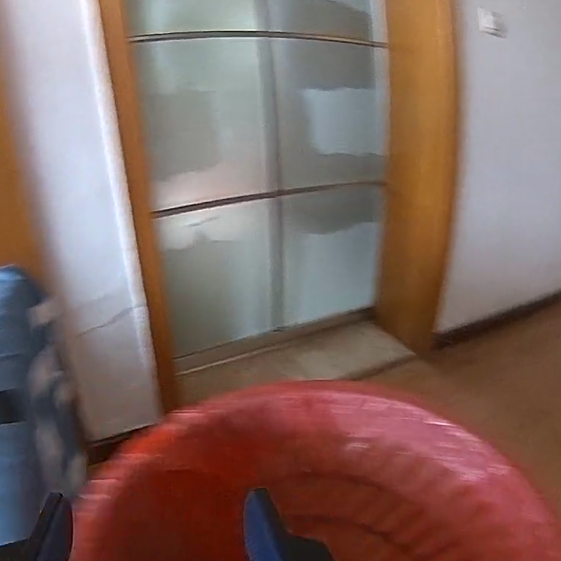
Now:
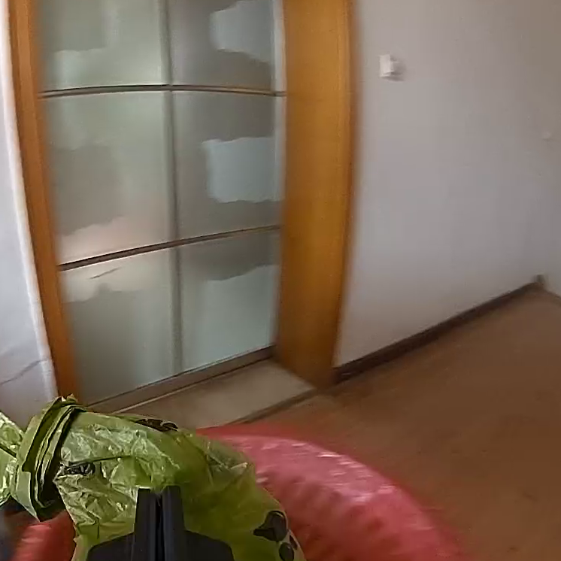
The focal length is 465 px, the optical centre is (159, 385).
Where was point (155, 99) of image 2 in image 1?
[251, 45]
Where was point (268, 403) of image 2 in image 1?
[366, 365]
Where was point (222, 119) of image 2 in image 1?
[322, 68]
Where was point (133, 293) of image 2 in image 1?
[232, 243]
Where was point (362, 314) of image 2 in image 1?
[465, 279]
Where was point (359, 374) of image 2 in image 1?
[460, 342]
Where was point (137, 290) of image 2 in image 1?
[236, 240]
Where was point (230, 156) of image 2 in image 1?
[331, 106]
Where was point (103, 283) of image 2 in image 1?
[201, 232]
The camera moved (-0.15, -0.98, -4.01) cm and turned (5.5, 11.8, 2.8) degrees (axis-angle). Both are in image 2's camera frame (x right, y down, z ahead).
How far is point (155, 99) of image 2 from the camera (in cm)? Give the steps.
Same point in image 1: (251, 45)
Lens distortion: too large to triangulate
Depth by eye: about 117.1 cm
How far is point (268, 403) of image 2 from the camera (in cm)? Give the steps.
Same point in image 1: (366, 365)
Lens distortion: too large to triangulate
Depth by eye: about 163.8 cm
